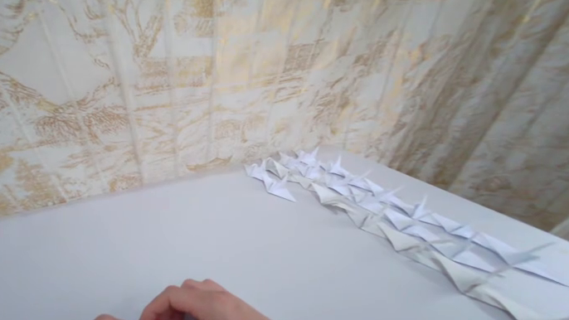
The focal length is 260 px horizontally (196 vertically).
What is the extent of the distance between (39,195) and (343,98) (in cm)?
65.9

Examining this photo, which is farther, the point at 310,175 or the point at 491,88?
the point at 491,88

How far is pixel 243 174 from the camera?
52.7cm

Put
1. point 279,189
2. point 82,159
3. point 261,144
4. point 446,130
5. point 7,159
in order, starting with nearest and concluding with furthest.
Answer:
point 7,159 → point 82,159 → point 279,189 → point 261,144 → point 446,130

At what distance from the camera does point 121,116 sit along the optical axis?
310mm

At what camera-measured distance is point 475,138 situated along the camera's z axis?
1021 millimetres

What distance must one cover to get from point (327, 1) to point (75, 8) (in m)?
0.360

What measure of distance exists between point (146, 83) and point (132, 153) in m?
0.152

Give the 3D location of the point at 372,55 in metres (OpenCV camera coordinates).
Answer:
(0.178, -0.300, 0.618)

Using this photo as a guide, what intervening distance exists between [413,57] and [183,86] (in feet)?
1.847

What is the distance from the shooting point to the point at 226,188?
1.568ft

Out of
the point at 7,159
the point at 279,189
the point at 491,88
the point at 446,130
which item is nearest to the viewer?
the point at 7,159

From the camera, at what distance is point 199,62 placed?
13.02 inches

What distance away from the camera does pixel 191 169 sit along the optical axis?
0.489 m

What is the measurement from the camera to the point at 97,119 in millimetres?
290

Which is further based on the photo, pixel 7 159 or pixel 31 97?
pixel 7 159

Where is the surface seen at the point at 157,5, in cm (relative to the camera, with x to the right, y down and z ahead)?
(-13.8, -23.3, 24.8)

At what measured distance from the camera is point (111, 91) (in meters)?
0.277

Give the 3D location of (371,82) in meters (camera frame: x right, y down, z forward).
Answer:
(0.191, -0.243, 0.680)

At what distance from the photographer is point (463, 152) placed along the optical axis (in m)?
1.056

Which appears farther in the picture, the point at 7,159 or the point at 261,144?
the point at 261,144

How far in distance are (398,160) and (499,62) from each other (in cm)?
42.6

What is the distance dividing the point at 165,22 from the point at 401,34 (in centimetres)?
53.8
